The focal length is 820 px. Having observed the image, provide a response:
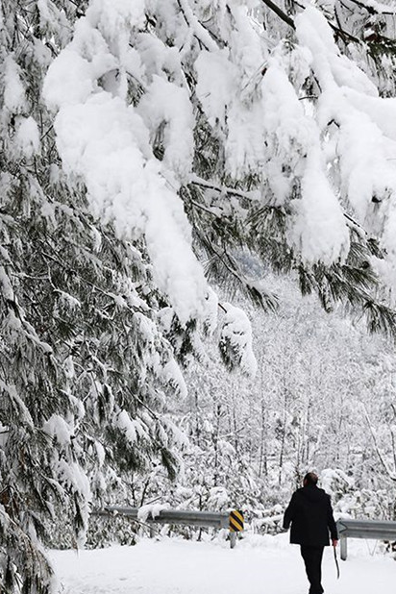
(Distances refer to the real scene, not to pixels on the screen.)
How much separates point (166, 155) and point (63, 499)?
14.6 feet

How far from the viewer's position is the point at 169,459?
1221cm

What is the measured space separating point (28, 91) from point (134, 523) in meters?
18.7

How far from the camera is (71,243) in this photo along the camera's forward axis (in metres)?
5.25

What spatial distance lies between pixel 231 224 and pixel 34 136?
1.22 metres

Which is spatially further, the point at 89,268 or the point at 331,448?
the point at 331,448

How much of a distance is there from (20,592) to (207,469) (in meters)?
32.3

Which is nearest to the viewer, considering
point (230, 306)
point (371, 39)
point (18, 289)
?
point (371, 39)

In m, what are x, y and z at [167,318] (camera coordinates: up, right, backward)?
(-0.16, -0.23, -6.35)

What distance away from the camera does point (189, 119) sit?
2617 millimetres

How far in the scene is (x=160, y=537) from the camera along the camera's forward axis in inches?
872

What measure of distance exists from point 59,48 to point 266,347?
58.9 metres

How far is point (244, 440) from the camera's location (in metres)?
51.5

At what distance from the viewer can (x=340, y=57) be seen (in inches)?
112

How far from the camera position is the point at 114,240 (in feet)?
15.2

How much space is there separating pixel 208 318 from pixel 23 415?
130 inches

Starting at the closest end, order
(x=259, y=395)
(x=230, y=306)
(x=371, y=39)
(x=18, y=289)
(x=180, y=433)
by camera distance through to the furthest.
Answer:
(x=371, y=39) → (x=18, y=289) → (x=230, y=306) → (x=180, y=433) → (x=259, y=395)

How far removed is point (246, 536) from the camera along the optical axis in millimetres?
18683

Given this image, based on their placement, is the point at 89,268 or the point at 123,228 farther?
the point at 89,268

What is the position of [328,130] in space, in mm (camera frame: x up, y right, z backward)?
(535, 419, -2591)

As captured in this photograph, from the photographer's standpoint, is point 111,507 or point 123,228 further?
point 111,507

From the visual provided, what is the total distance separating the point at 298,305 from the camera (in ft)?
14.1

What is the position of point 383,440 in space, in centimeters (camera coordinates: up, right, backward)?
(-791, 1031, -4682)
